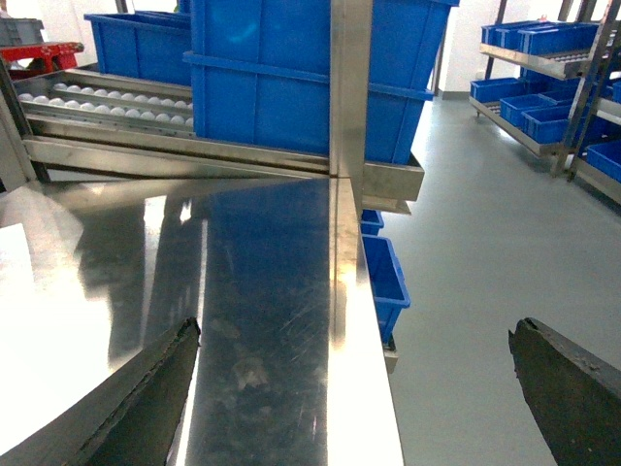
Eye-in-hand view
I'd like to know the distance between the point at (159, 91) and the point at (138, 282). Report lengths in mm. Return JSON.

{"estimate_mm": 866}

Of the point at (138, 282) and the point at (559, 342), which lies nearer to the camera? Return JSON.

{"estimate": "point at (559, 342)"}

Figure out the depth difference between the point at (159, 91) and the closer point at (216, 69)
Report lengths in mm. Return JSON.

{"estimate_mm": 396}

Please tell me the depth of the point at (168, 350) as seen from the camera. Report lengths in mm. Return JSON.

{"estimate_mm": 85}

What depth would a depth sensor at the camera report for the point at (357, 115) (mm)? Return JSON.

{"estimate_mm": 673}

